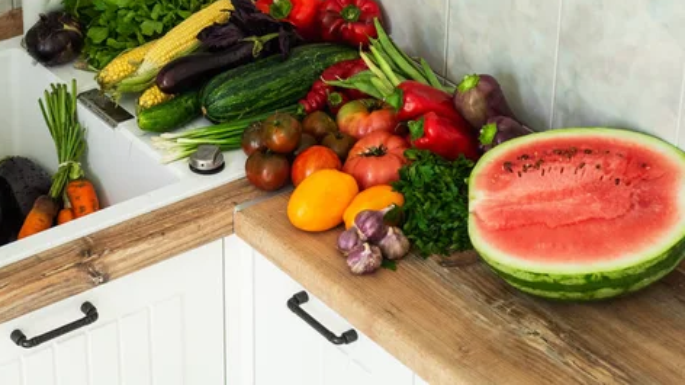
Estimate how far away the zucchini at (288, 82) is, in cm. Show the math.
Endpoints: (201, 108), (358, 54)
Actual size ≈ 28.4 cm
Size in the image = √((358 − 201)² + (108 − 54)²) = 166 px
Focal length ≈ 1330 px
Distance from the camera = focal length × actual size / size in the image = 1330 × 28.4 / 166 = 227.5 cm
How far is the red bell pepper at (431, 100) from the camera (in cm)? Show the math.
Endpoints: (387, 100), (466, 121)
Actual size ≈ 12.8 cm
Size in the image = √((466 − 387)² + (121 − 100)²) = 82 px
Distance from the camera = focal length × actual size / size in the image = 1330 × 12.8 / 82 = 207.6 cm
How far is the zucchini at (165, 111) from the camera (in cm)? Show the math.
Endpoints: (136, 122), (199, 104)
Actual size ≈ 11.4 cm
Size in the image = √((199 − 136)² + (122 − 104)²) = 66 px
Distance from the camera = focal length × actual size / size in the image = 1330 × 11.4 / 66 = 229.7 cm
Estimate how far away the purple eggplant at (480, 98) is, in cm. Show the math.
Endpoints: (465, 75), (487, 122)
Actual size ≈ 7.9 cm
Size in the image = √((487 − 465)² + (122 − 75)²) = 52 px
Distance from the camera = focal length × actual size / size in the image = 1330 × 7.9 / 52 = 202.1 cm
